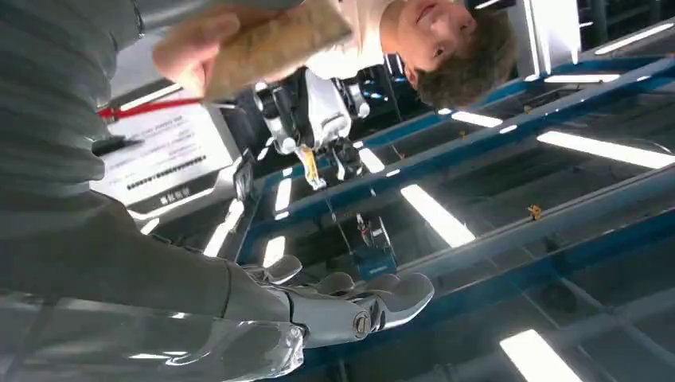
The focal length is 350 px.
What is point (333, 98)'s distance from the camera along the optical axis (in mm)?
1902

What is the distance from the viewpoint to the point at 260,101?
1.78m

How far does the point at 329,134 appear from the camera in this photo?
1.87 m

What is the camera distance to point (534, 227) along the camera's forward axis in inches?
89.22

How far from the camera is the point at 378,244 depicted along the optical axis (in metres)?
2.26
